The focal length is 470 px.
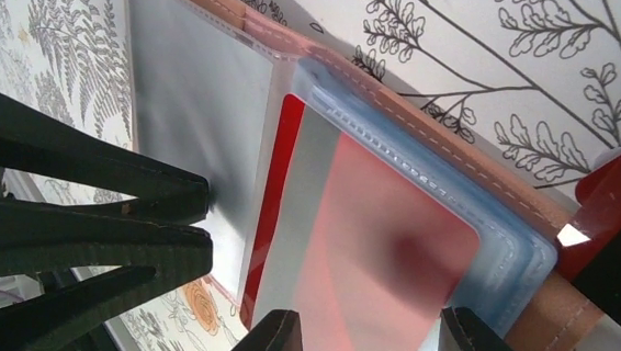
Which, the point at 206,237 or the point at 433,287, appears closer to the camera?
the point at 433,287

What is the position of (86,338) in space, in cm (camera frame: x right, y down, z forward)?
(-16.8, 12.3, 38.0)

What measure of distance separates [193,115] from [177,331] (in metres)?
0.148

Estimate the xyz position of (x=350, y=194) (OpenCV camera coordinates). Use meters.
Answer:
(0.009, 0.004, 0.105)

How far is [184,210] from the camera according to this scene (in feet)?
0.511

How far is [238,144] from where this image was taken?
137 mm

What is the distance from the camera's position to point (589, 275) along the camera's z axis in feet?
0.242

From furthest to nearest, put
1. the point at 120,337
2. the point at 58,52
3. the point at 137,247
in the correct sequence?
the point at 120,337, the point at 58,52, the point at 137,247

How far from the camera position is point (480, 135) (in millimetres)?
86

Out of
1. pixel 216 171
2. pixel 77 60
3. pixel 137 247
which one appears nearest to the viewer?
pixel 137 247

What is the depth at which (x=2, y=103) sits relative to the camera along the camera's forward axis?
0.132 metres

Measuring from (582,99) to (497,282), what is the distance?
0.035m

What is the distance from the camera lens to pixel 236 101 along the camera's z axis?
132mm

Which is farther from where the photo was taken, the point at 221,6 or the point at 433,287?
the point at 221,6

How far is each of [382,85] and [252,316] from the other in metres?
0.095

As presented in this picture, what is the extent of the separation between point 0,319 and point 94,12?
137 mm

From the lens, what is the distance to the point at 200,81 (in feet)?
0.481

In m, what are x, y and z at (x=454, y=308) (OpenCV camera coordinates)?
(0.027, 0.025, 0.087)

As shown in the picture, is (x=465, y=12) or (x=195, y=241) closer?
(x=465, y=12)

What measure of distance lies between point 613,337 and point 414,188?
1.72 inches

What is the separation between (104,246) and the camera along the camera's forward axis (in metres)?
0.122

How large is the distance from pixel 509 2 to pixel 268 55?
0.061m

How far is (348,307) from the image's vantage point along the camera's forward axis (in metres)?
0.118
